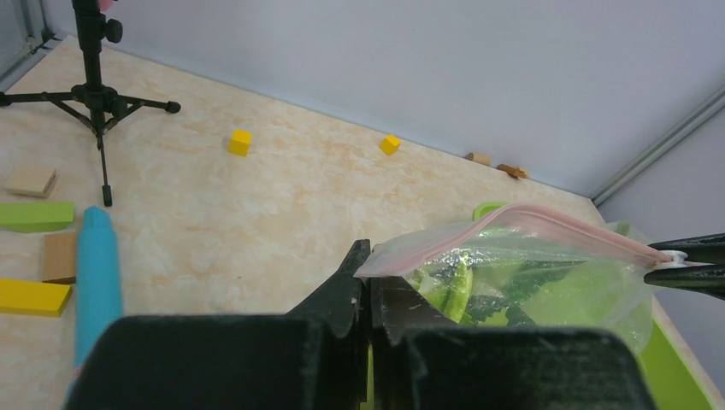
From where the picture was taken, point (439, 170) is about 28.4 in away.
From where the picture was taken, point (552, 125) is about 30.9 in away.
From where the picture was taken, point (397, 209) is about 23.3 in away.
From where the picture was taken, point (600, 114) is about 30.4 in away.
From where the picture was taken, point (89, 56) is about 14.6 in away.
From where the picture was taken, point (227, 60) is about 24.7 in away.
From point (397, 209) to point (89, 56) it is 16.9 in.
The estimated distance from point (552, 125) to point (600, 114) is 3.9 in.
